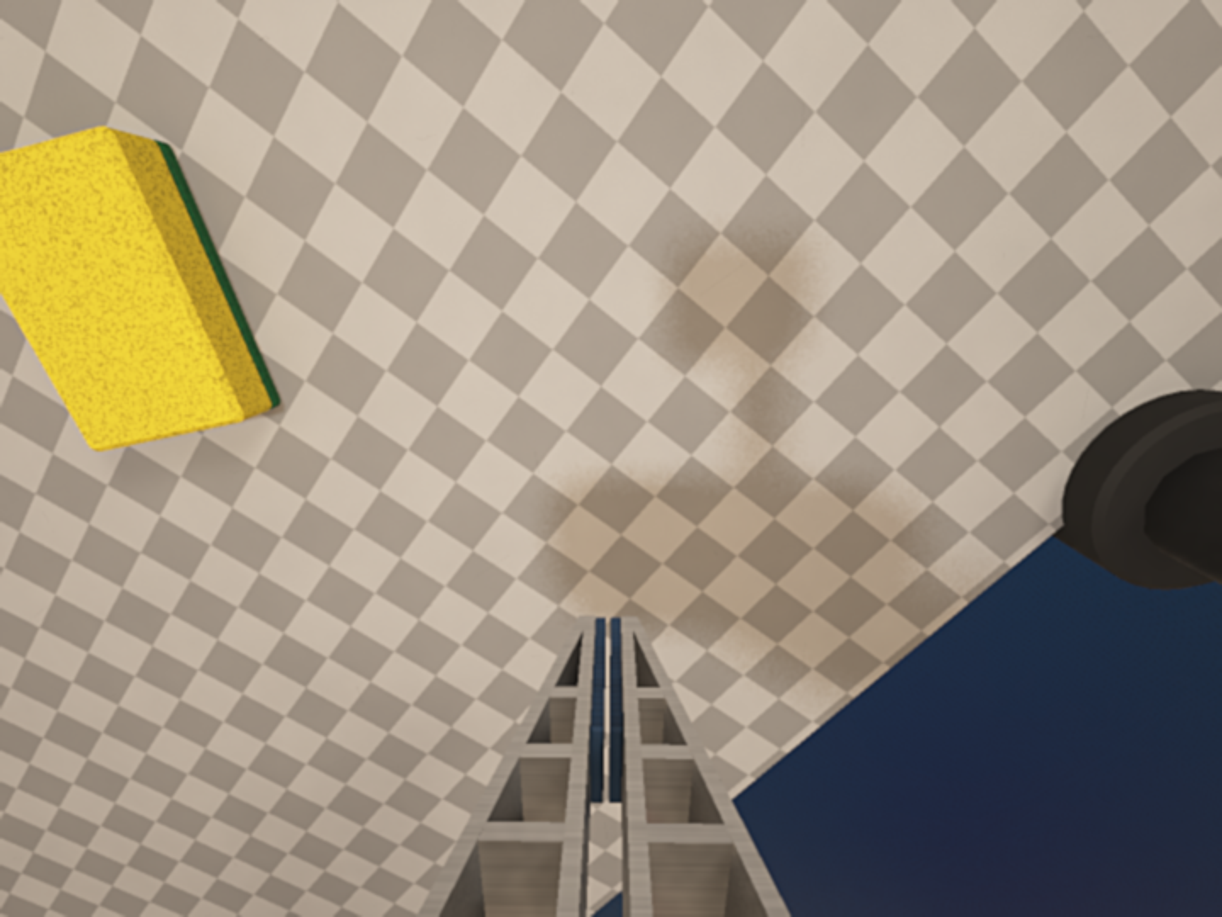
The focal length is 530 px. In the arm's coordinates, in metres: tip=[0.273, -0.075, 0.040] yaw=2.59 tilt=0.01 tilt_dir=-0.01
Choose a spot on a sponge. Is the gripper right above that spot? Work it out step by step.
Sponge: at (124, 291)
Spot straight below the gripper: (613, 456)
Offset right in the picture: about -0.180 m
Offset up in the picture: about 0.071 m
Picture right, in the arm's axes = (cos(yaw), sin(yaw)) = (cos(2.59), sin(2.59)) = (-0.852, 0.524)
Picture up, in the arm's axes = (-sin(yaw), cos(yaw)) = (-0.524, -0.852)
Move = offset right * picture right + offset up * picture up = -0.180 * (-0.852, 0.524) + 0.071 * (-0.524, -0.852) = (0.116, -0.155) m
Target = tip + move = (0.273, -0.075) + (0.116, -0.155) = (0.389, -0.230) m
Distance to move = sqrt(0.116^2 + (-0.155)^2) = 0.194 m
Lined up (within 0.02 m)? 0.194 >= 0.02, so no
